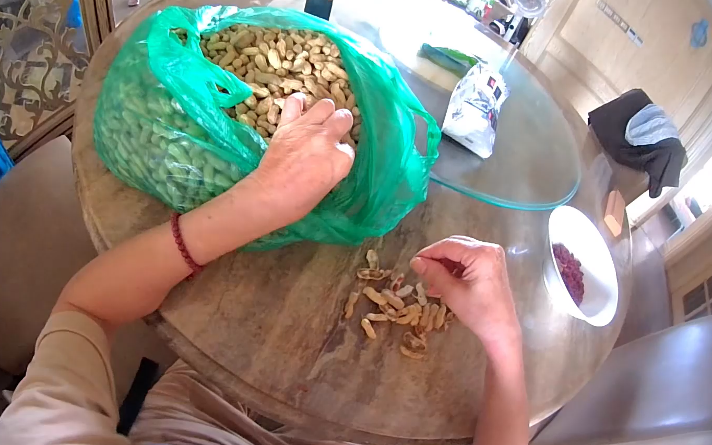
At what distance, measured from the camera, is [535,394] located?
0.341 metres

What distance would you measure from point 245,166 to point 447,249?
20.3 cm

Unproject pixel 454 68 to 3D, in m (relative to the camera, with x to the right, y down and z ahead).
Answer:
(0.238, -0.347, 0.659)

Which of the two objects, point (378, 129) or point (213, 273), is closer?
point (213, 273)

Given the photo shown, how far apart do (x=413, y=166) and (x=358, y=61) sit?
0.140 m

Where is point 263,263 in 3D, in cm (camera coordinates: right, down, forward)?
(-9.7, 4.4, 32.7)

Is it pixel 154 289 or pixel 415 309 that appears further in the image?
pixel 415 309

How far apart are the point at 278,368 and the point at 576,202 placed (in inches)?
26.76

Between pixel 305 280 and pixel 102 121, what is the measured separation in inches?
11.49

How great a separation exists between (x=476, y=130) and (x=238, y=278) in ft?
1.269

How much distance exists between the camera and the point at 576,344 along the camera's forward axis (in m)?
0.401

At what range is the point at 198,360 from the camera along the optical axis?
273 mm

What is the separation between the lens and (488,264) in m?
0.259

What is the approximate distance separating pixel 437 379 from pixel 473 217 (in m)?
0.246

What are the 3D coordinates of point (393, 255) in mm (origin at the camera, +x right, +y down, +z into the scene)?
(46, 40, 383)

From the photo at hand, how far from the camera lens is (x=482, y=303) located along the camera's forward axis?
25.8cm

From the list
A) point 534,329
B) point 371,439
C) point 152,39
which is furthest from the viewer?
point 534,329

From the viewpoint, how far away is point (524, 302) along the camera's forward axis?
415 mm

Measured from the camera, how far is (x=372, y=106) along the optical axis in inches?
13.10

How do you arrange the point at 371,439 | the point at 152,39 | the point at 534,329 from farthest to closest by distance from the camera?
the point at 534,329
the point at 371,439
the point at 152,39

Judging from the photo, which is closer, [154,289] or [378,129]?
[154,289]

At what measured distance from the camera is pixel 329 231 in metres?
0.310

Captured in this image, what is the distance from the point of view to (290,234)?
11.84 inches
